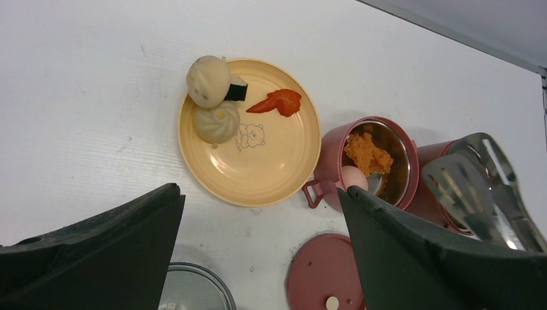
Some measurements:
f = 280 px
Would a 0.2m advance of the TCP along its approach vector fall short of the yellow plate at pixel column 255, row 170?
no
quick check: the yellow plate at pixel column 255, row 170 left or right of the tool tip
left
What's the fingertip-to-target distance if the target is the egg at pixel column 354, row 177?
about 28.2cm
